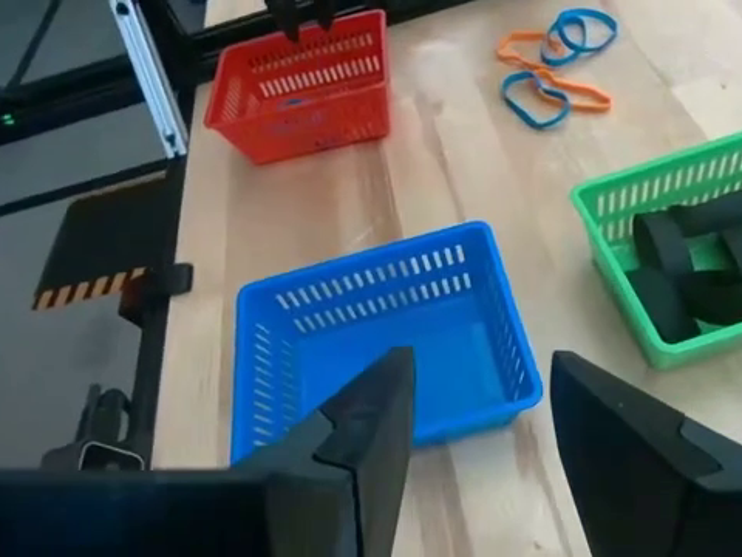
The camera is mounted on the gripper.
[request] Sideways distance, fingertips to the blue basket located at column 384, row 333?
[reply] left 0.046 m
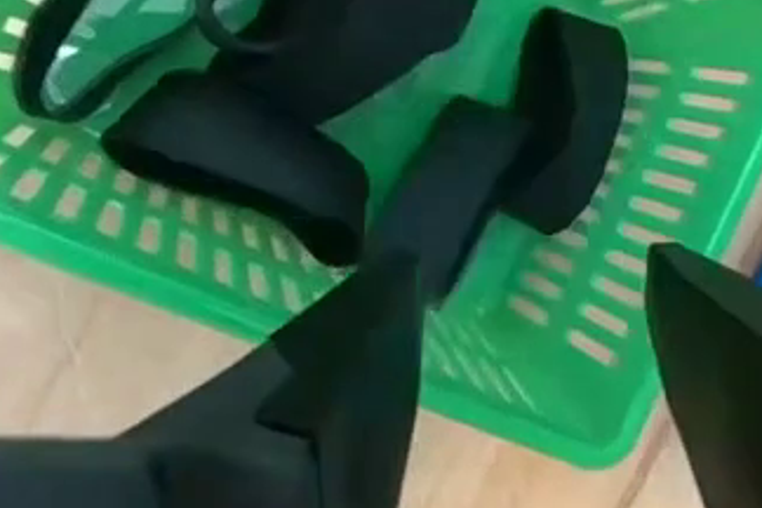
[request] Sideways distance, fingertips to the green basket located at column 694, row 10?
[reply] right 0.044 m
